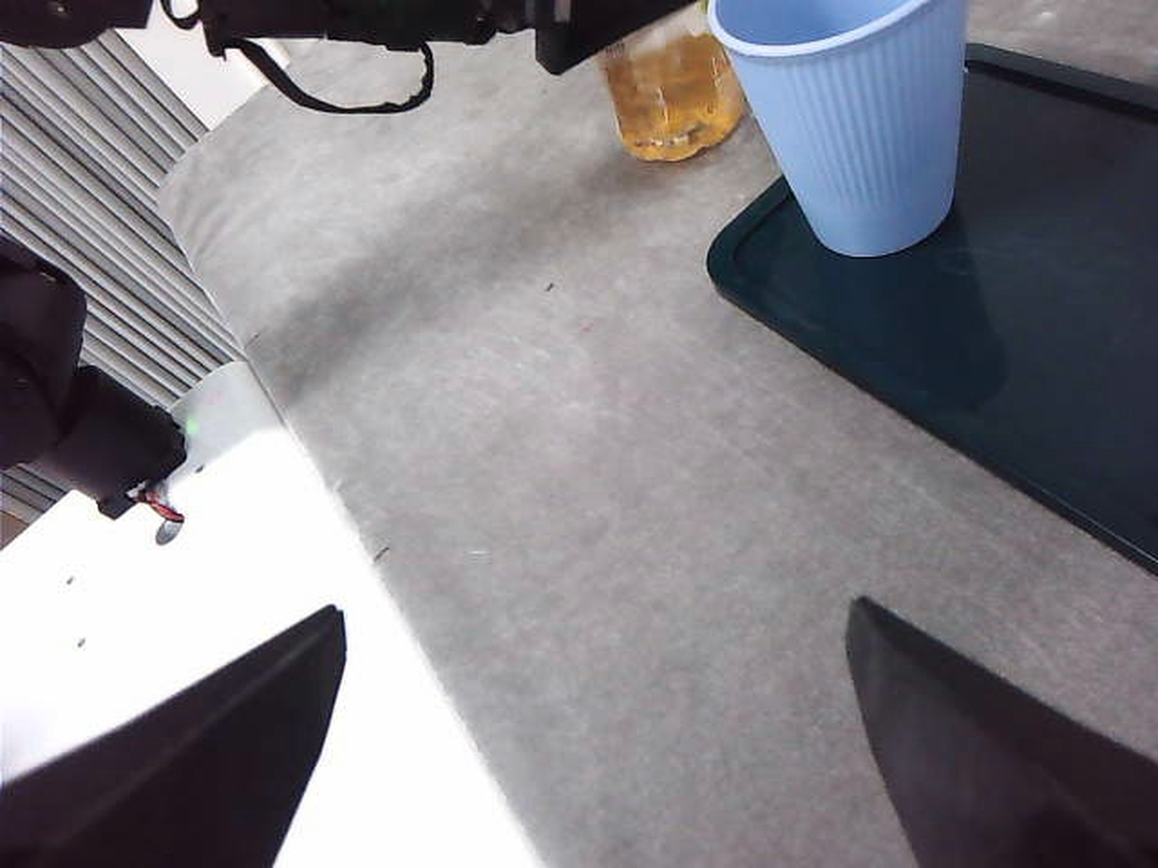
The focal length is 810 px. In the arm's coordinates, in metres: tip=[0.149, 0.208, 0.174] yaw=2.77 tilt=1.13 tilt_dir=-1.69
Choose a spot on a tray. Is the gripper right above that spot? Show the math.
Tray: pixel (1014, 362)
Spot straight below the gripper: (841, 854)
Offset right in the image ≈ 0.088 m
Offset up in the image ≈ 0.143 m
Image right, in the arm's axes = (cos(yaw), sin(yaw)) = (cos(2.77), sin(2.77)) = (-0.932, 0.363)
Image up, in the arm's axes = (-sin(yaw), cos(yaw)) = (-0.363, -0.932)
Move = offset right * image right + offset up * image up = 0.088 * (-0.932, 0.363) + 0.143 * (-0.363, -0.932) = (-0.134, -0.101) m
New position = tip + move = (0.149, 0.208) + (-0.134, -0.101) = (0.015, 0.107) m
Length of the move = sqrt((-0.134)^2 + (-0.101)^2) = 0.168 m
Lined up (within 0.02 m)? 0.168 >= 0.02, so no
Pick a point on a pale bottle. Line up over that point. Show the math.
Pale bottle: pixel (673, 93)
Spot straight below the gripper: (841, 854)
Offset right in the image ≈ -0.003 m
Offset up in the image ≈ 0.305 m
Image right, in the arm's axes = (cos(yaw), sin(yaw)) = (cos(2.77), sin(2.77)) = (-0.932, 0.363)
Image up, in the arm's axes = (-sin(yaw), cos(yaw)) = (-0.363, -0.932)
Move = offset right * image right + offset up * image up = -0.003 * (-0.932, 0.363) + 0.305 * (-0.363, -0.932) = (-0.108, -0.285) m
New position = tip + move = (0.149, 0.208) + (-0.108, -0.285) = (0.041, -0.077) m
Length of the move = sqrt((-0.108)^2 + (-0.285)^2) = 0.305 m
Lined up to begin with (within 0.02 m)? 0.305 >= 0.02, so no
